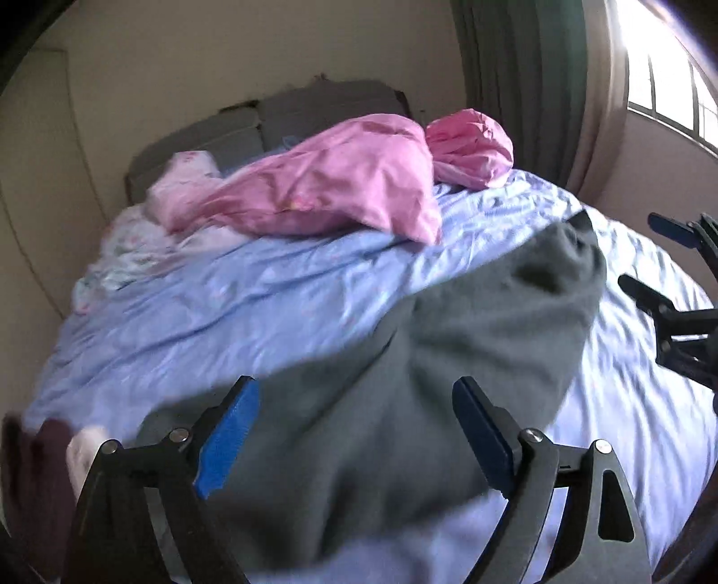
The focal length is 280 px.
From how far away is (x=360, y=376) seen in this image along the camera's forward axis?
0.226m

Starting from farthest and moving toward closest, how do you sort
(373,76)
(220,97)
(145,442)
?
1. (373,76)
2. (220,97)
3. (145,442)

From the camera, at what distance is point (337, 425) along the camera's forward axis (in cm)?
19.7

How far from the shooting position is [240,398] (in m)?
0.092

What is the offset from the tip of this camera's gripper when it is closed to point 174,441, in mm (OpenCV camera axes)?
(-55, 6, -67)

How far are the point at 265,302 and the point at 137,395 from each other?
0.248 m

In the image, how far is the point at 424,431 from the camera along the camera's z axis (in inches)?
7.15

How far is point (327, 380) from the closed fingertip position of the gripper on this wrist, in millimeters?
104

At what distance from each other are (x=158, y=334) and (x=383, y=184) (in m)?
0.462

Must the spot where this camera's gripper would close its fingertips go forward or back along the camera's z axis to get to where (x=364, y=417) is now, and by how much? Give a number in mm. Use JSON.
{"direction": "forward", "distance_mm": 69}

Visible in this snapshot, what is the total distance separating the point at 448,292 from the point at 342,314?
0.136m

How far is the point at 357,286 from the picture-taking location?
0.383 metres

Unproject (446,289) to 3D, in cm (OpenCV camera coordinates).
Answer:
(11.1, -2.1, 32.4)

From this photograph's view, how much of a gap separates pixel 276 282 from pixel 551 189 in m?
0.765

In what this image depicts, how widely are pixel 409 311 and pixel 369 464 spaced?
0.576 ft

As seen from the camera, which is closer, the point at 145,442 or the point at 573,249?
the point at 145,442

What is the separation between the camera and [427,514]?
154mm

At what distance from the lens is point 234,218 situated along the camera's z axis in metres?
0.501

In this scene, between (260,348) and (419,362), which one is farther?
(260,348)

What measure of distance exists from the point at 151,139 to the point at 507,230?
2.028 meters

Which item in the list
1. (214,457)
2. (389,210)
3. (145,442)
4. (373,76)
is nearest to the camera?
(214,457)

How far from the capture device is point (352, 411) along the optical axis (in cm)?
20.4

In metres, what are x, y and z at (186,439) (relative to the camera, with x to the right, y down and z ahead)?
(-0.051, 0.040, 0.064)

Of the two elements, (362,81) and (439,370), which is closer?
(439,370)

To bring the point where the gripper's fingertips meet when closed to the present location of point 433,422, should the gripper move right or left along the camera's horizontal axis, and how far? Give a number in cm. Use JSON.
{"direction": "right", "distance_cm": 5.8}

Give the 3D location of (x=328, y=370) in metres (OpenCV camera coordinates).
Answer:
(-0.023, 0.056, 0.233)

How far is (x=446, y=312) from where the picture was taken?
0.983 feet
